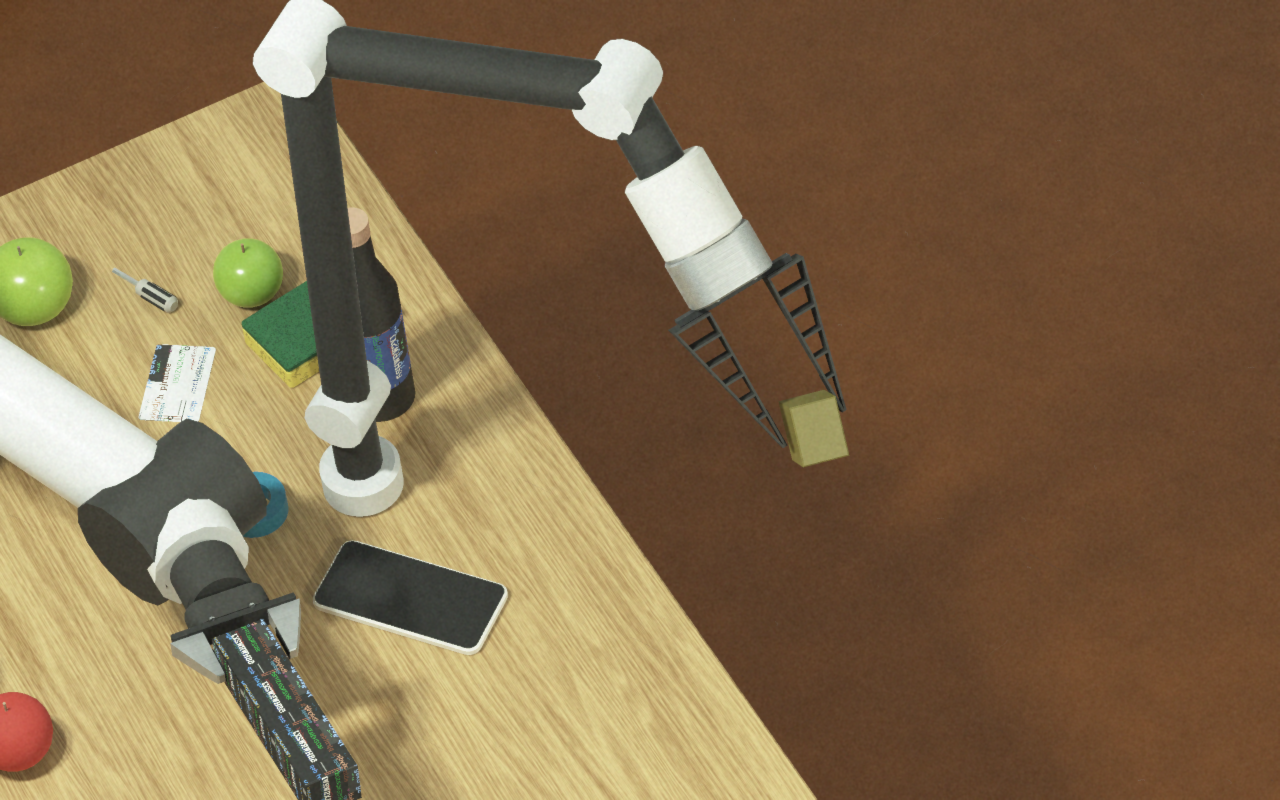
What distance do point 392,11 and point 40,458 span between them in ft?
5.68

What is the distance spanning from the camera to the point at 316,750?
347.7 centimetres

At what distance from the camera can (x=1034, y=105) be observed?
516.2cm

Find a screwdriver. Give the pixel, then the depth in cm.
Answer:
(151,292), 403.4 cm

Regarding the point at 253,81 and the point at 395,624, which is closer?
the point at 395,624

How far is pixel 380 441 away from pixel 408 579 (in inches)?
5.30

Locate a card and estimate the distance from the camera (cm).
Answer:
[177,383], 398.5 cm

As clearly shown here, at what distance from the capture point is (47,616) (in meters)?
3.83

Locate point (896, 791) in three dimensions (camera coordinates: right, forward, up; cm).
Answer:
(26.0, 458.1, -39.7)

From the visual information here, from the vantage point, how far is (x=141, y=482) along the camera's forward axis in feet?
12.02

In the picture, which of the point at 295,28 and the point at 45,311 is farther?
the point at 45,311

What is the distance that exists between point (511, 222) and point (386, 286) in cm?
127.5

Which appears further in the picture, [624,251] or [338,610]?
[624,251]

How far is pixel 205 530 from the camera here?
3638 mm

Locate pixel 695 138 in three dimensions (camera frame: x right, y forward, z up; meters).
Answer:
(0.063, 5.166, 0.299)

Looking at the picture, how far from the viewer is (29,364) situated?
3.70m

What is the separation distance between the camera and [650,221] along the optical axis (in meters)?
3.51

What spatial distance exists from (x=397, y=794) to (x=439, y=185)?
156.1 centimetres

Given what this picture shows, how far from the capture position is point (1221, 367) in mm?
4900
